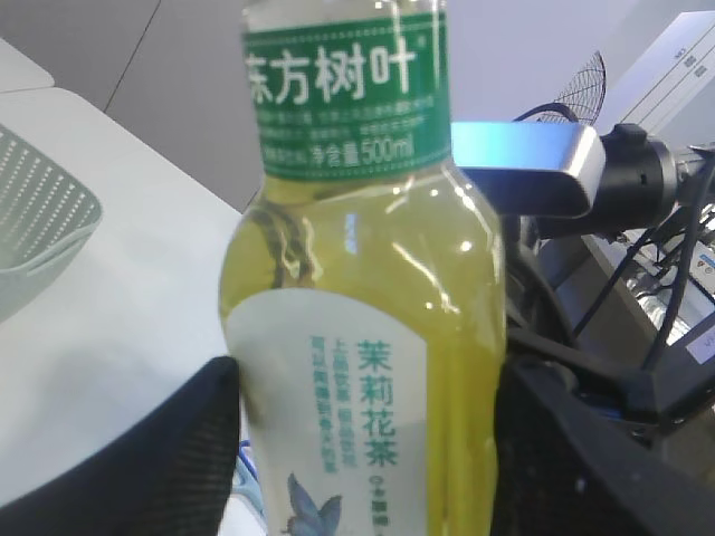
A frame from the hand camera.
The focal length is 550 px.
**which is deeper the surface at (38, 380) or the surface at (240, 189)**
the surface at (240, 189)

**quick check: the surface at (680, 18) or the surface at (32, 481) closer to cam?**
the surface at (32, 481)

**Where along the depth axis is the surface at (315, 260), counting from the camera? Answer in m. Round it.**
0.09 m

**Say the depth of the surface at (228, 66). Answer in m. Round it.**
1.15 m

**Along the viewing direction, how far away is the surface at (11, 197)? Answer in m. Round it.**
0.45 m

